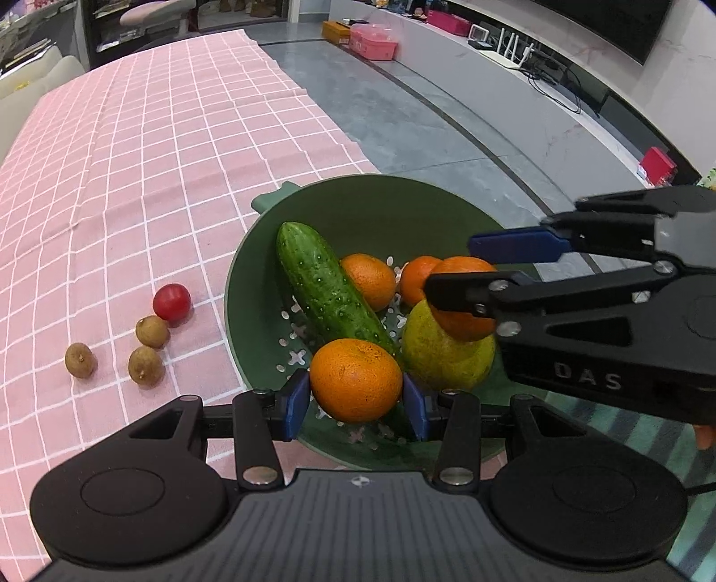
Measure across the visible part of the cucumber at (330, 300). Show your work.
Actual size: about 3.6 cm
Edge pixels: (306, 316), (355, 284)
Size in the image = sqrt((355 - 306)^2 + (316 - 284)^2) = 59 px
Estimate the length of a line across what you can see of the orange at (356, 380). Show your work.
Actual size: about 3.8 cm
Edge pixels: (356, 339), (356, 424)
Size in the image = 424 - 339 = 85 px
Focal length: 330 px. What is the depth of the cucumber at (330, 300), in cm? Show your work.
Distance from the camera = focal length * actual size / size in the image = 330 * 3.6 / 59 = 20.1 cm
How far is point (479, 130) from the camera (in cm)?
127.4
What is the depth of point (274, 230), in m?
0.199
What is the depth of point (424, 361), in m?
0.194
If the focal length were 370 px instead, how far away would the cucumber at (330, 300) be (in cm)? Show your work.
Distance from the camera = focal length * actual size / size in the image = 370 * 3.6 / 59 = 22.6 cm
